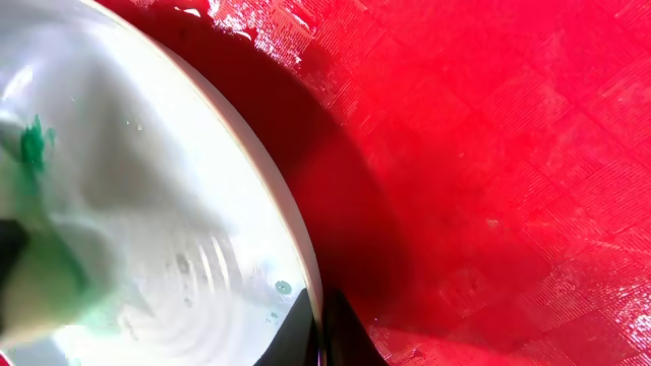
Question: The point at (149, 302): how much farther than the point at (463, 238)? Report lengths in inches. Answer in JSON.
Answer: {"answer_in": 1.7}

Question: The point at (31, 81): how much farther than the point at (620, 235)? Report lengths in inches. Answer in JSON.
Answer: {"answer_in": 1.8}

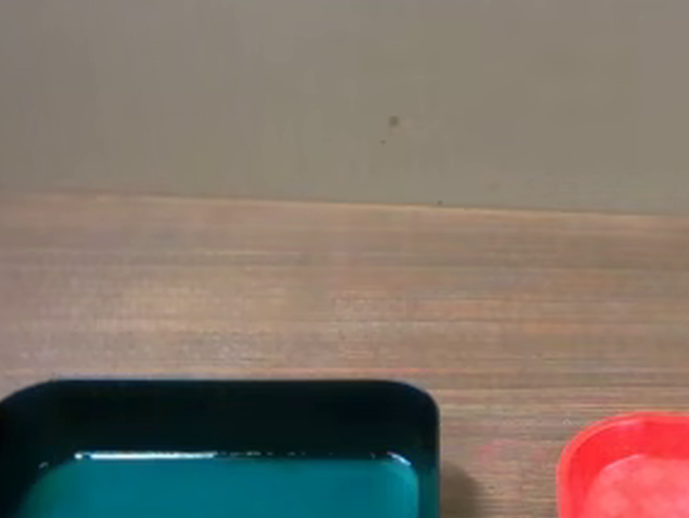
Question: The point at (107, 83): how much farther than the point at (446, 303)? Report lengths in inches. Answer in JSON.
Answer: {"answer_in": 5.7}

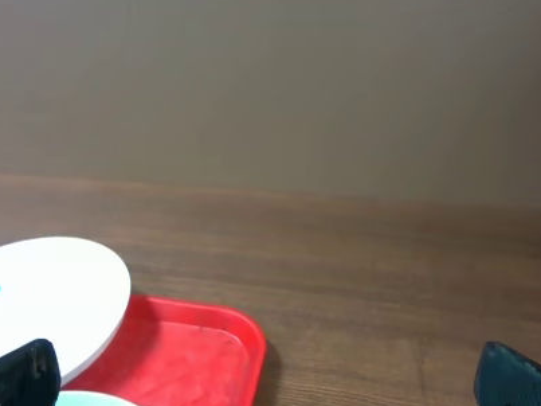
Question: The point at (32, 307): how much farther than the point at (32, 375)? Report lengths in inches. Answer in JSON.
Answer: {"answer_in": 11.6}

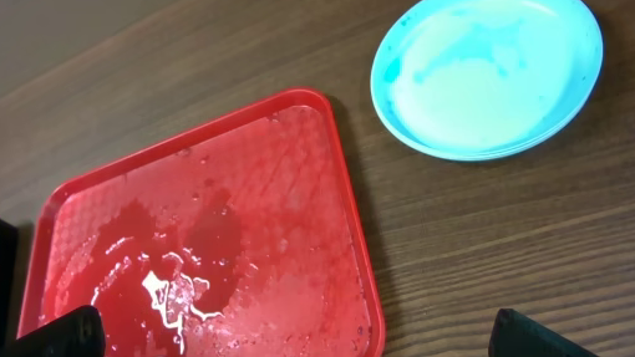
Question: The point at (21, 139): how much farther than the point at (181, 281)? Report lengths in inches. Answer in JSON.
Answer: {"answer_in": 8.8}

